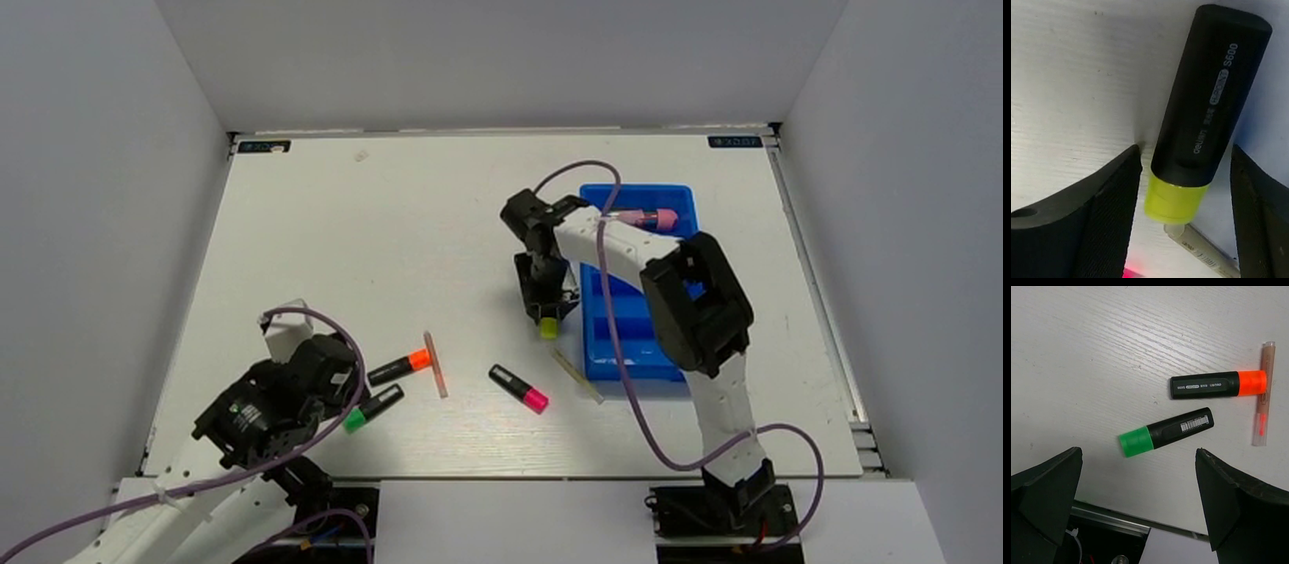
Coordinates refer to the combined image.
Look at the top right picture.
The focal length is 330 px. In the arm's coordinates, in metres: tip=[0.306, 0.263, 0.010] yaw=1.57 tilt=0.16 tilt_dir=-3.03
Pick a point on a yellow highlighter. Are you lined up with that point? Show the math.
Yellow highlighter: pixel (1203, 102)
Going straight down, the gripper lands at: (1185, 152)
Error right in the picture ≈ 0.008 m
Error up in the picture ≈ 0.040 m
Picture right, in the arm's axes = (cos(yaw), sin(yaw)) = (cos(1.57), sin(1.57)) = (0.001, 1.000)
Picture up, in the arm's axes = (-sin(yaw), cos(yaw)) = (-1.000, 0.001)
Move = error right × picture right + error up × picture up = 0.008 × (0.001, 1.000) + 0.040 × (-1.000, 0.001) = (-0.040, 0.008) m
New position = tip + move = (0.306, 0.263) + (-0.040, 0.008) = (0.266, 0.271) m
Distance to move = √((-0.040)² + 0.008²) = 0.041 m
Lined up (within 0.02 m)? 0.041 ≥ 0.02, so no
